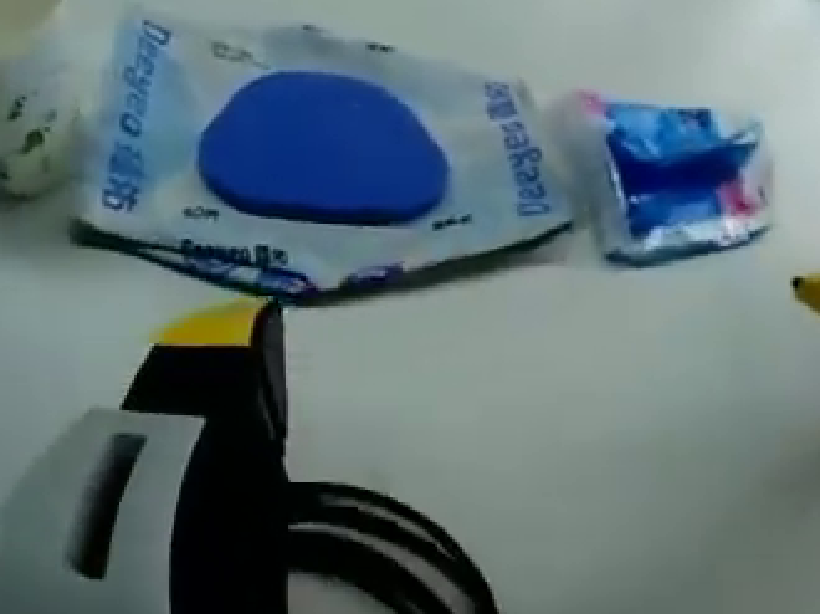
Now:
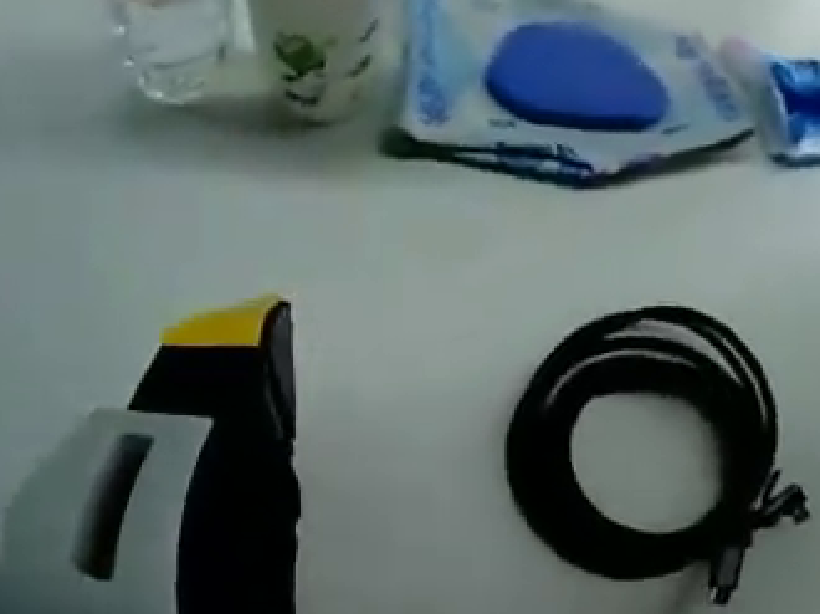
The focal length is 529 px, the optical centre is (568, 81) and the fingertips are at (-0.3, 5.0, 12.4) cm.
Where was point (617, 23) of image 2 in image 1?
[406, 70]
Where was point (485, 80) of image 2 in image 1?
[199, 154]
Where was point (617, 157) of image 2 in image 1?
[340, 268]
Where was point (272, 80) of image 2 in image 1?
out of view
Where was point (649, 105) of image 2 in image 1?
[418, 189]
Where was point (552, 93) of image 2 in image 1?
[275, 174]
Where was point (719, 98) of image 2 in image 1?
[525, 178]
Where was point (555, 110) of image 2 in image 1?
[271, 198]
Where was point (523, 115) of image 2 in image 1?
[232, 203]
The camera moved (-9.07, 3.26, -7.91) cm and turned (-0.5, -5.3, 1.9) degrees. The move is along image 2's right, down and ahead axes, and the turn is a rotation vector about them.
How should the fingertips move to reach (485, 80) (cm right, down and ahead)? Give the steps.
In image 1: (199, 154)
Lens distortion: too large to triangulate
Depth by eye ~ 26.7 cm
Right of the camera = (x - centre x) * depth / focal length = (485 - 568) * 26.7 / 529 = -4.2 cm
Down from the camera = (y - centre y) * depth / focal length = (80 - 81) * 26.7 / 529 = -0.1 cm
From the fingertips = (right, down, depth) - fingertips = (-4.2, -0.1, 26.7) - (-0.3, 5.0, 12.4) = (-3.9, -5.1, 14.3) cm
If I closed now, would that point be between the fingertips? no
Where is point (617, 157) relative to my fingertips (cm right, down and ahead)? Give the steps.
In image 1: (340, 268)
Lens distortion: too large to triangulate
Depth by eye ~ 26.6 cm
Right of the camera = (x - centre x) * depth / focal length = (617 - 568) * 26.6 / 529 = 2.5 cm
Down from the camera = (y - centre y) * depth / focal length = (157 - 81) * 26.6 / 529 = 3.8 cm
From the fingertips = (right, down, depth) - fingertips = (2.5, 3.8, 26.6) - (-0.3, 5.0, 12.4) = (2.8, -1.2, 14.2) cm
If I closed now, would that point be between the fingertips? no
